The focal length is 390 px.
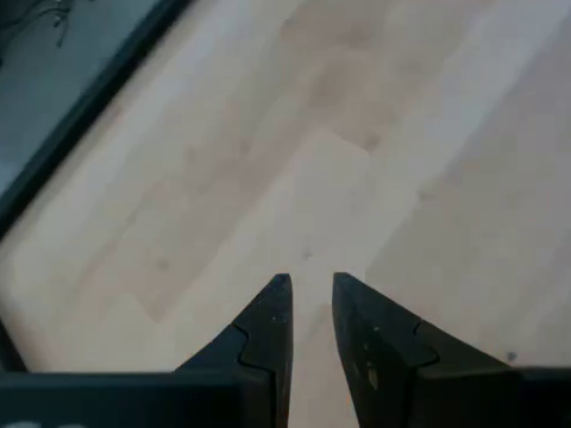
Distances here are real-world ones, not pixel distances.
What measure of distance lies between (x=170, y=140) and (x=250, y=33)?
0.120 metres

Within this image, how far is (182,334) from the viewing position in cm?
27.8

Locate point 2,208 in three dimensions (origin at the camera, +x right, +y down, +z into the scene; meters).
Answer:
(-0.283, -0.005, 0.373)

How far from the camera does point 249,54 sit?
0.338 meters

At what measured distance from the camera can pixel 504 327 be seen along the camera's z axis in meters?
0.212

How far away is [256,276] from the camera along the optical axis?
0.272 metres

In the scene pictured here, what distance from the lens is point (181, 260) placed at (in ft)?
0.976

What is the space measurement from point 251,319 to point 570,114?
0.249 meters

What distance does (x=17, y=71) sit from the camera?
6.929ft

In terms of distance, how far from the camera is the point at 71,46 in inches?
78.45

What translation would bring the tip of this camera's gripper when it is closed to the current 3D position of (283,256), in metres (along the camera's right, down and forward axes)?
(-0.008, 0.009, 0.160)

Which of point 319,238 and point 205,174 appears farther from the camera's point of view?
point 205,174

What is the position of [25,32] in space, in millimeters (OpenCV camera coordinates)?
(-1535, -1071, 2211)

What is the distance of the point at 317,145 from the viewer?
28.6cm

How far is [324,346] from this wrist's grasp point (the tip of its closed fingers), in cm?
14.7

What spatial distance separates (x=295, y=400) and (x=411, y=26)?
275mm

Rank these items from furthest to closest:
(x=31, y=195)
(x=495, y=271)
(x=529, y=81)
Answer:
1. (x=31, y=195)
2. (x=529, y=81)
3. (x=495, y=271)

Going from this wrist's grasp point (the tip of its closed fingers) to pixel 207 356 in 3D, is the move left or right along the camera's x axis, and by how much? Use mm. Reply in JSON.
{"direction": "left", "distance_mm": 19}

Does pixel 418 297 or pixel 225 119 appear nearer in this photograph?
pixel 418 297

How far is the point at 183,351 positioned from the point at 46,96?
2.147 meters

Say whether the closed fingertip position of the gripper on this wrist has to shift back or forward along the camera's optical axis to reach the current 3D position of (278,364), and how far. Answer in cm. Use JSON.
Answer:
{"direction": "back", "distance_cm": 4.7}

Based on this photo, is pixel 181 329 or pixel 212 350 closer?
pixel 212 350

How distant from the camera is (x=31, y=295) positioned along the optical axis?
0.343m

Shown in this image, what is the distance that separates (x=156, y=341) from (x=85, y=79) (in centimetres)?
197.5

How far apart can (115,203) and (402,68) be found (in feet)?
0.860

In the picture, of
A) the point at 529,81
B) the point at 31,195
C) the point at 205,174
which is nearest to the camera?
the point at 529,81

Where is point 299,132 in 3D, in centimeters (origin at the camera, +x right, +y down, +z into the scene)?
(1.0, -6.2, 29.5)
